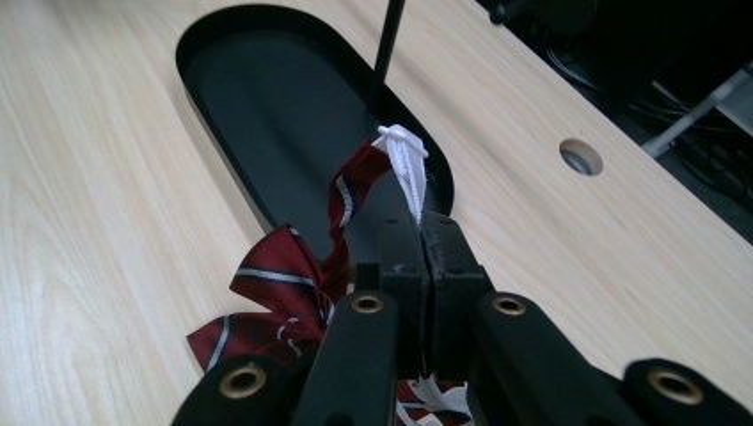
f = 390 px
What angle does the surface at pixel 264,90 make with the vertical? 89 deg.
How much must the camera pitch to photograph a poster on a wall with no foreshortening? 57 deg.
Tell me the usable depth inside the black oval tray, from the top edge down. 25 mm.
